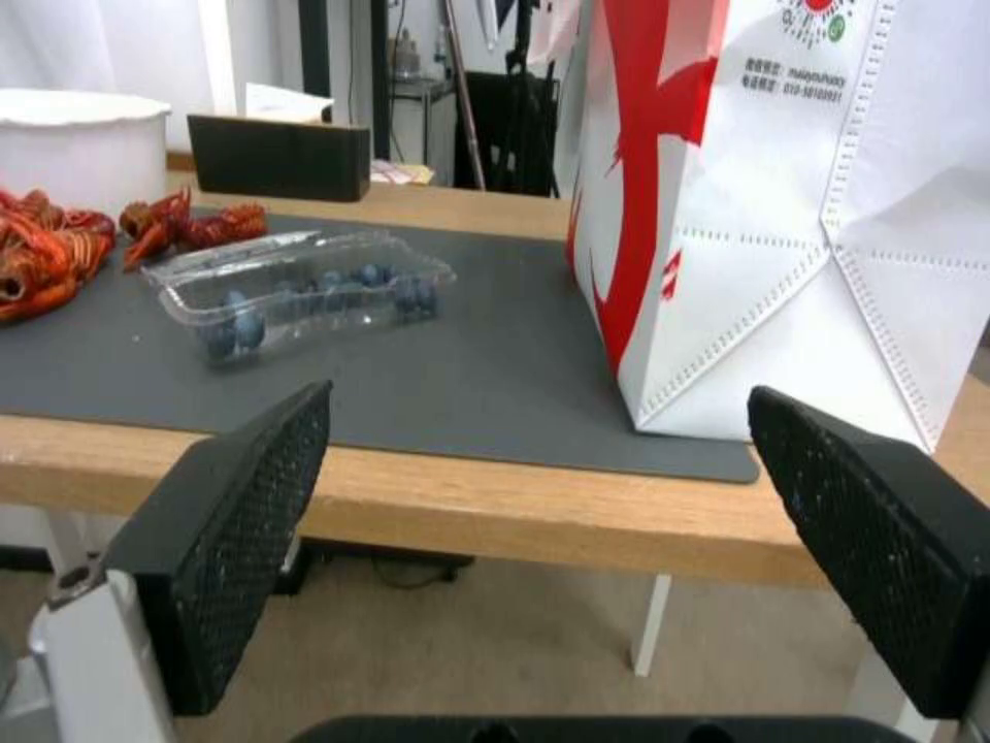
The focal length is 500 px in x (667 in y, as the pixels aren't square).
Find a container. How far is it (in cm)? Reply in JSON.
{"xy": [315, 269], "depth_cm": 44.4}
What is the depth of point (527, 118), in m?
1.98
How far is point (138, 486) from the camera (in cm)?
25.6
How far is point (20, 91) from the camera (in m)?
0.58
